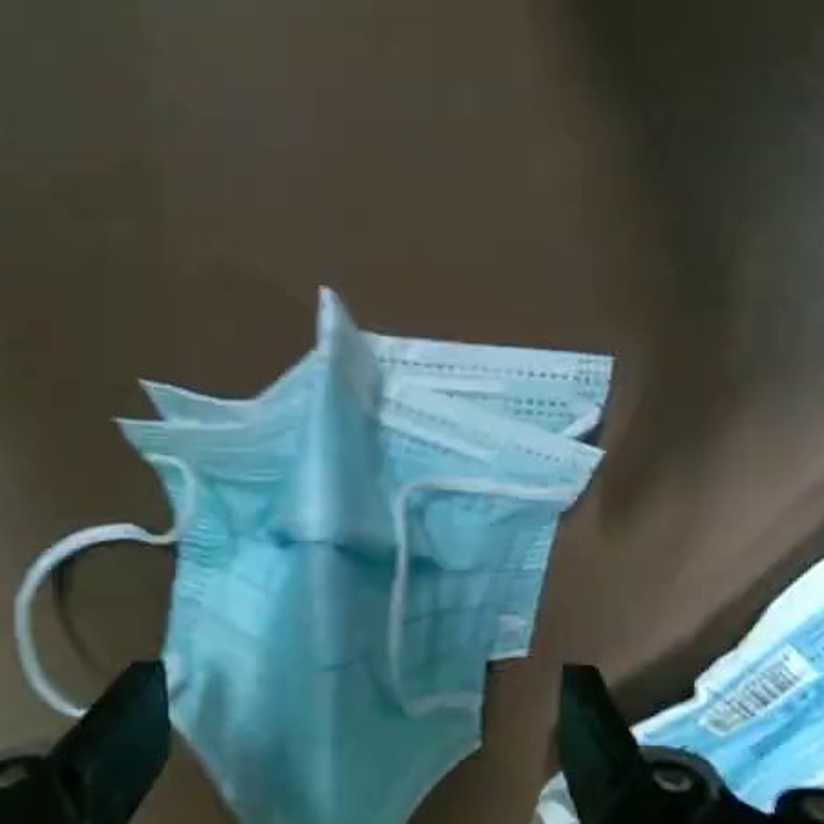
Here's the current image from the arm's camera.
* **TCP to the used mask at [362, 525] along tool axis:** 13 mm
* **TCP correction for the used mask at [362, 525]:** 2 mm to the left, 31 mm up
